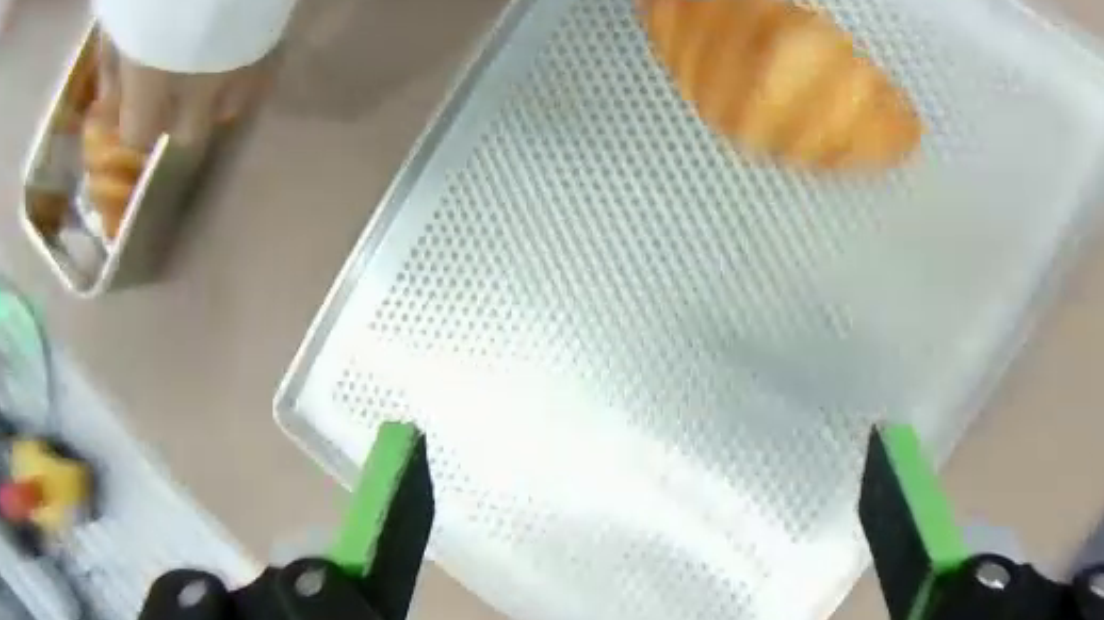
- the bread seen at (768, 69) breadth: 0.068 metres
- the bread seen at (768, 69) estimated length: 0.132 metres
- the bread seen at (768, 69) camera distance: 0.322 metres
